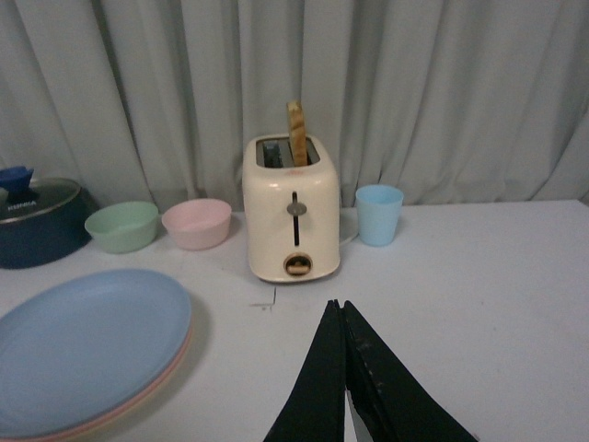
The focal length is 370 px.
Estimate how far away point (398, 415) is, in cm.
6.1
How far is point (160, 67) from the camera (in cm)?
54.8
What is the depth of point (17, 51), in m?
0.545
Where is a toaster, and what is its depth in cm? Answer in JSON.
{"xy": [291, 203], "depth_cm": 45.0}
